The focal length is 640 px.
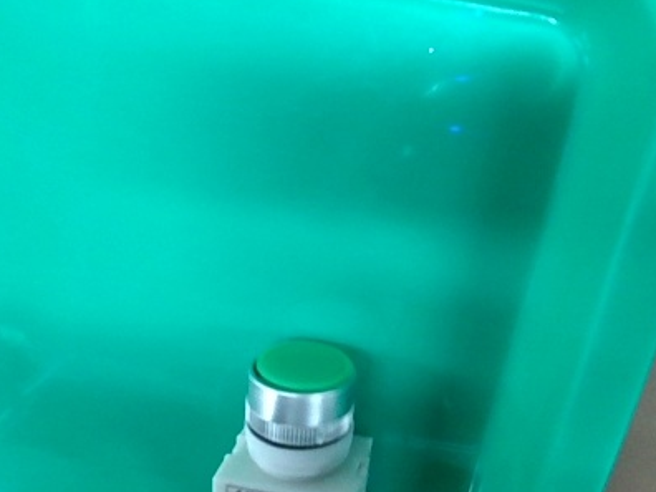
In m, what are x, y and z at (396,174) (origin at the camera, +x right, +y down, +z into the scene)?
(0.016, -0.017, 0.155)

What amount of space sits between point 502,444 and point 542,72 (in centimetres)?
9.2

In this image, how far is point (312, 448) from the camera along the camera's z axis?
0.500 ft

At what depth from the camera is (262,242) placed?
0.17 metres

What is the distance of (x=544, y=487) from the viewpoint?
145 mm

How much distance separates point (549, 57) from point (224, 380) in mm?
118

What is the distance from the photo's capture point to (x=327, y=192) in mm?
160

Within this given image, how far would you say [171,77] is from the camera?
16.0 cm

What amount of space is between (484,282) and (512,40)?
0.183 feet

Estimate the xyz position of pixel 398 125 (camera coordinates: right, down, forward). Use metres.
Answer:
(0.016, -0.028, 0.151)

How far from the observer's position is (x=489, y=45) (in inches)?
5.58

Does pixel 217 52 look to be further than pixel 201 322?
No

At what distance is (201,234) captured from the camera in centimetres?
17.0

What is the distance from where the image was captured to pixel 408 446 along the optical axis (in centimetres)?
17.6

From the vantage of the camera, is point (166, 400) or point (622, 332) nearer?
point (622, 332)

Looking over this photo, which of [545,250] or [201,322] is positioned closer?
[545,250]

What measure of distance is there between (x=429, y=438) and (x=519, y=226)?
64 millimetres

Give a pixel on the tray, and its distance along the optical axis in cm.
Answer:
(615, 229), 12.8 cm
